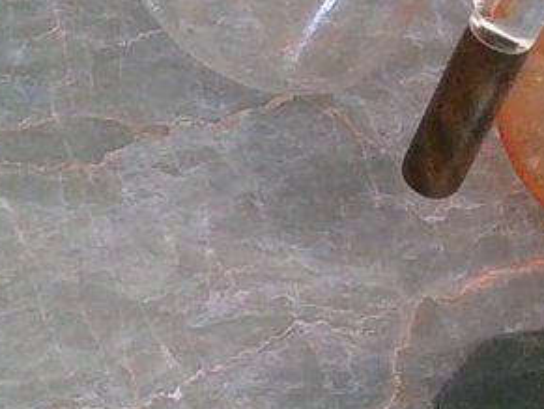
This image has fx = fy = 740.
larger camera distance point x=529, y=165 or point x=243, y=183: Point x=529, y=165.
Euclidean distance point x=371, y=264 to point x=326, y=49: 3.5 inches.
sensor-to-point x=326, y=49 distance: 11.5 inches.
